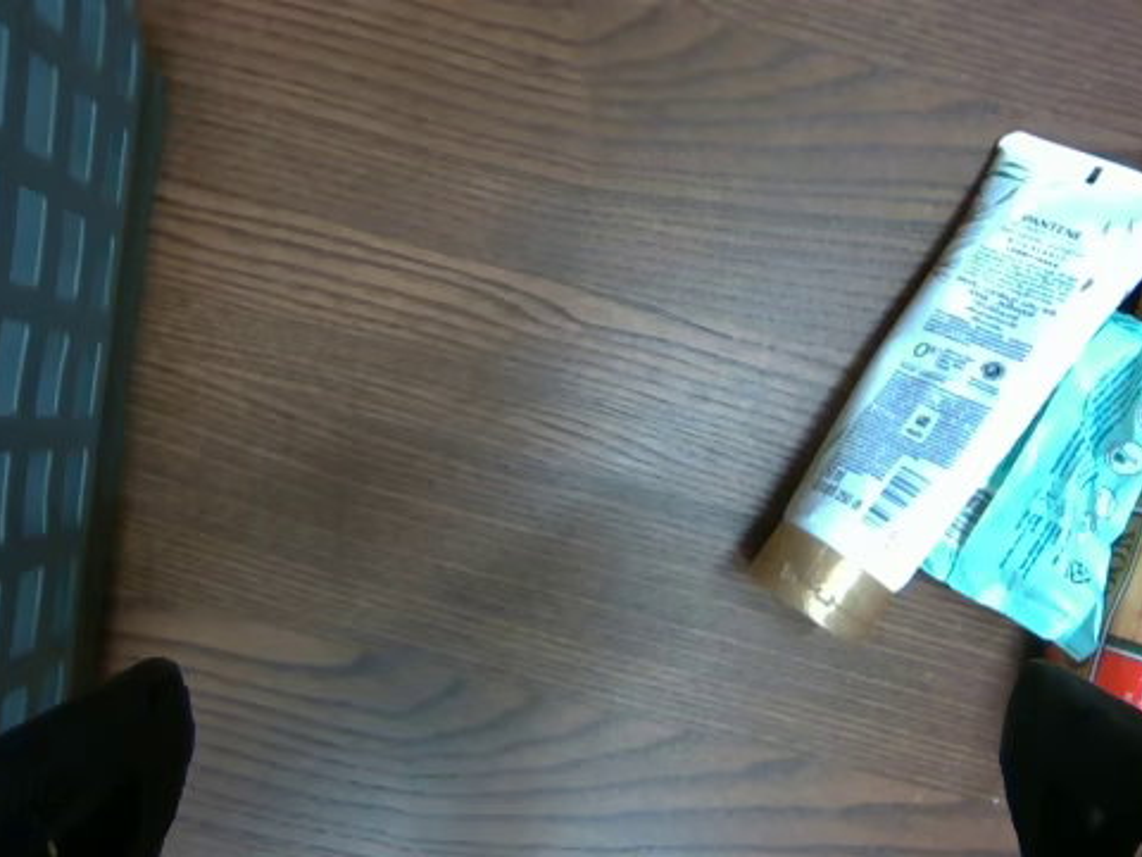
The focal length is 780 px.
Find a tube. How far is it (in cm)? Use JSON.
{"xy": [1074, 224], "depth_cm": 28.7}
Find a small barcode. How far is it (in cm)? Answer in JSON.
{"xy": [905, 484], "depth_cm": 27.2}
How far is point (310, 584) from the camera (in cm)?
30.8
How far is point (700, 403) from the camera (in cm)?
31.4
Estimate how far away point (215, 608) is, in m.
0.306
